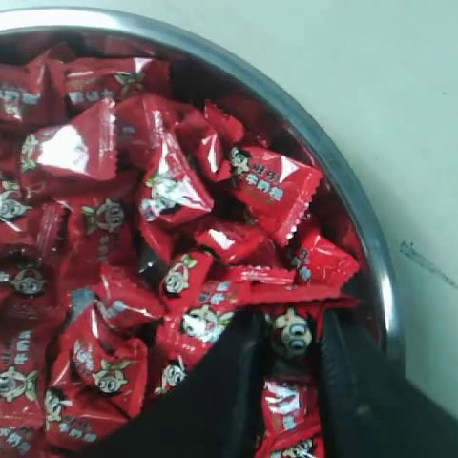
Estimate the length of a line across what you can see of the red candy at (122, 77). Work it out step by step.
True size ≈ 3.5 cm
Endpoints: (66, 87), (168, 69)
Size in pixels = √((168 − 66)² + (87 − 69)²) = 104 px
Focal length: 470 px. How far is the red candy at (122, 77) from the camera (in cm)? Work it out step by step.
Distance from the camera = focal length × true size / size in pixels = 470 × 3.5 / 104 = 15.8 cm
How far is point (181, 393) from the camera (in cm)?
7.5
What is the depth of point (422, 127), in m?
0.199
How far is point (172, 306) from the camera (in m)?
0.167
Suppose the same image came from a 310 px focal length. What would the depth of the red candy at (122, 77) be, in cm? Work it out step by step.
Distance from the camera = focal length × true size / size in pixels = 310 × 3.5 / 104 = 10.4 cm
